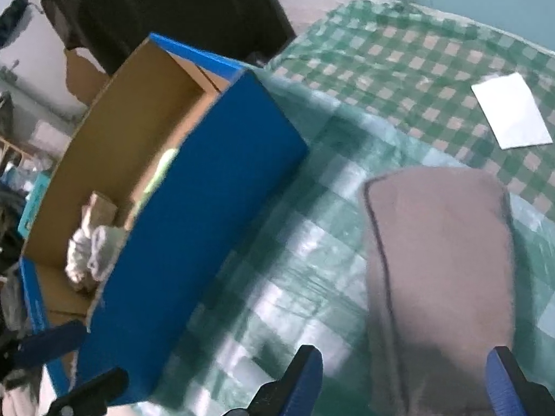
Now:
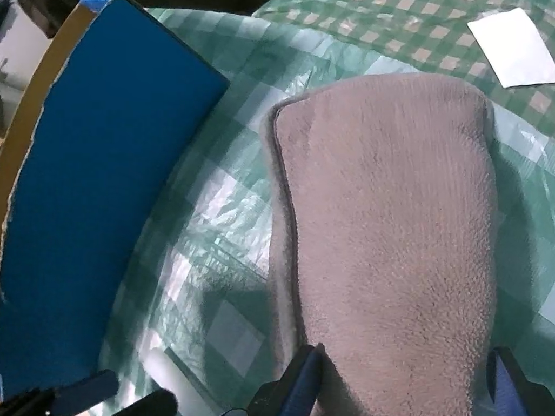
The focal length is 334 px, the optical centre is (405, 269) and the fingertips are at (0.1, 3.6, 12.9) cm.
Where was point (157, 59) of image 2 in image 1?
[265, 126]
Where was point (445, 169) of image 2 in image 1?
[486, 239]
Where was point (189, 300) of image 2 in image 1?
[280, 320]
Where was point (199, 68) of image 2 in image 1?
[292, 137]
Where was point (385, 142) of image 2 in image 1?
[447, 217]
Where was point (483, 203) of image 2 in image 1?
[507, 262]
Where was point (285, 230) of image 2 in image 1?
[382, 272]
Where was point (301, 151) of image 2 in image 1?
[390, 217]
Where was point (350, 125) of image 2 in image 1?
[423, 203]
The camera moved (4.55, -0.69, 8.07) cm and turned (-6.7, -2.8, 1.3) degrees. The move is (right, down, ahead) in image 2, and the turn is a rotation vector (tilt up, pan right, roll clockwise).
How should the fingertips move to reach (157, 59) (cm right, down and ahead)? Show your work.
Match in image 1: (265, 126)
Lens distortion: too large to triangulate
Estimated depth ≈ 11.8 cm
Right of the camera ≈ -13.8 cm
Down from the camera ≈ -11.6 cm
From the fingertips = (right, down, depth) − fingertips = (-13.8, -11.6, 11.8) − (0.1, 3.6, 12.9) = (-13.9, -15.2, -1.1) cm
Would the fingertips close on that exact spot? no
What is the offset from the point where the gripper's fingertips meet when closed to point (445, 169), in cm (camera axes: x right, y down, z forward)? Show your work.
Match in image 1: (486, 239)
Lens distortion: small
Corrected for the turn = (486, 239) rotated by (6.7, 2.8, -1.3) degrees = (504, 196)
Shift in x = 504 − 445 = 59 px
Pixels from centre = 504 − 405 = 99 px
Depth = (focal length × move right − pixels from centre × move ahead) ÷ shift = (334 × 4.55 − 99 × 8.07) ÷ 59 = (1519.7 − 798.93) ÷ 59 = 720.77 ÷ 59 = 12.2 cm
Right of the camera ≈ 1.5 cm
Down from the camera ≈ -3.8 cm
From the fingertips = (right, down, depth) − fingertips = (1.5, -3.8, 12.2) − (0.1, 3.6, 12.9) = (1.4, -7.4, -0.7) cm
Would the fingertips close on that exact spot? no
